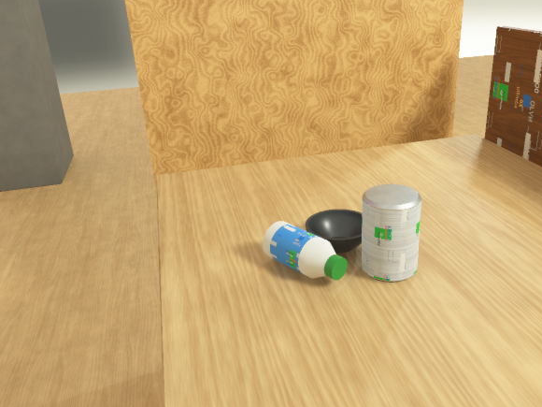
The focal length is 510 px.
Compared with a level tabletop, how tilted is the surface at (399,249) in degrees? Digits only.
90
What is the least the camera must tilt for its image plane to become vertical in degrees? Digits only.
25
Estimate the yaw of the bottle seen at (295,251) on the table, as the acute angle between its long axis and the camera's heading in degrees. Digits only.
40
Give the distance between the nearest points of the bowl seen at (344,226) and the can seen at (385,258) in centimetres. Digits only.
0.7
